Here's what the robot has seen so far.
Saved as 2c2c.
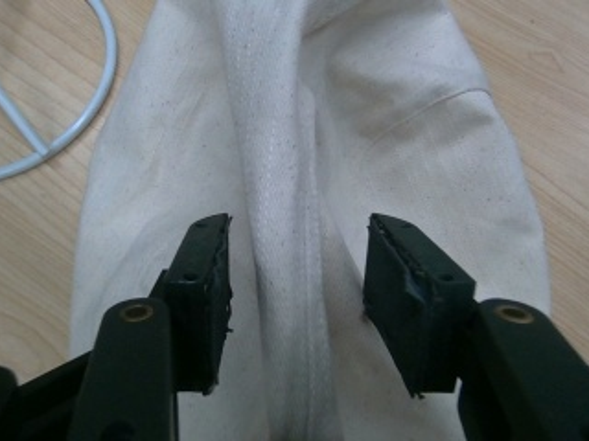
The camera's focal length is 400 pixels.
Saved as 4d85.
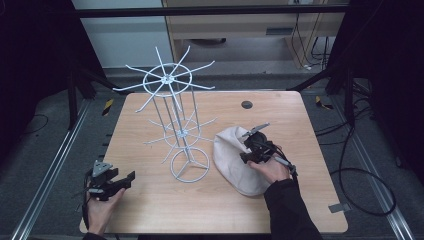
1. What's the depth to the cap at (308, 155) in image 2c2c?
9.0 cm.
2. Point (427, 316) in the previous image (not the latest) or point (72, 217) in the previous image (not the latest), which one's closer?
Point (427, 316) in the previous image (not the latest).
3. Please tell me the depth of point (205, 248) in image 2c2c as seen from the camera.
8.4 cm.
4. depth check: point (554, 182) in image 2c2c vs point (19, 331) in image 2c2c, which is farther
Point (554, 182) in image 2c2c.
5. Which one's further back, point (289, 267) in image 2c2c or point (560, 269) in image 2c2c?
Point (560, 269) in image 2c2c.
